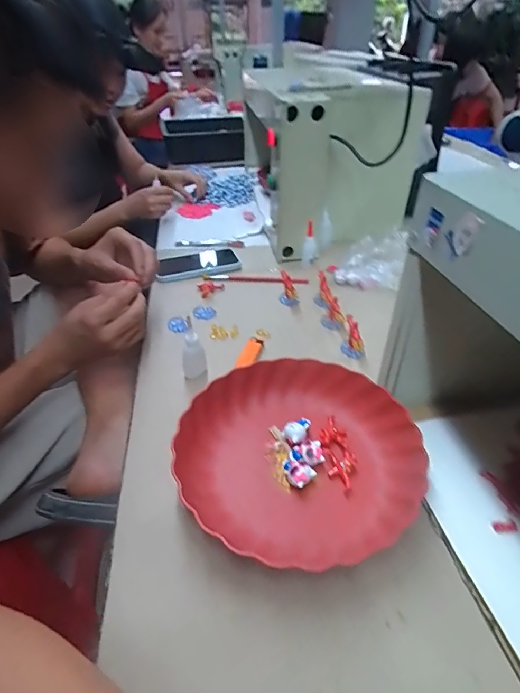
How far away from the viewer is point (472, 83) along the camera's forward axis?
7.406 ft

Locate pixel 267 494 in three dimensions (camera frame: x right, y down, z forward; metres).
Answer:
(0.007, 0.150, 0.410)

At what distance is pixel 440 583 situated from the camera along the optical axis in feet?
1.089

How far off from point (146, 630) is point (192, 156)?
1.370 m

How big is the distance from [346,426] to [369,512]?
0.347 ft

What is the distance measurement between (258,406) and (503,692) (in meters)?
0.315

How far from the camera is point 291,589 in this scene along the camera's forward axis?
0.348m

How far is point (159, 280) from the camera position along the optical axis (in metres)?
0.745

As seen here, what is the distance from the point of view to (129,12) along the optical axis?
1.704 meters

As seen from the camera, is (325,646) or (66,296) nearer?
(325,646)

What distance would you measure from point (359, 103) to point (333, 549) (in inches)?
28.66

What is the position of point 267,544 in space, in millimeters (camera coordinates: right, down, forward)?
(7, 183, 372)

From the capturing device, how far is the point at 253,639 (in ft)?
1.052

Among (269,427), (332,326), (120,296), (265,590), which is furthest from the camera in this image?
(332,326)

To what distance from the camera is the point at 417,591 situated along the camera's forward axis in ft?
1.088

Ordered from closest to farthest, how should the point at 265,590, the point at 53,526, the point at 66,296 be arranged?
the point at 265,590 < the point at 66,296 < the point at 53,526

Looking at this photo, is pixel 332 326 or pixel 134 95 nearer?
pixel 332 326

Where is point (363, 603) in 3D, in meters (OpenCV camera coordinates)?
(0.085, 0.211, 0.331)

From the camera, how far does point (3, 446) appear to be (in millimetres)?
562

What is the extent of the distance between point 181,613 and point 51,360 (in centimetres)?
34.4

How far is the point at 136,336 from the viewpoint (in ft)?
1.875

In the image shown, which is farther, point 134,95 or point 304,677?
point 134,95

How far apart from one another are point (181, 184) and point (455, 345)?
866 millimetres
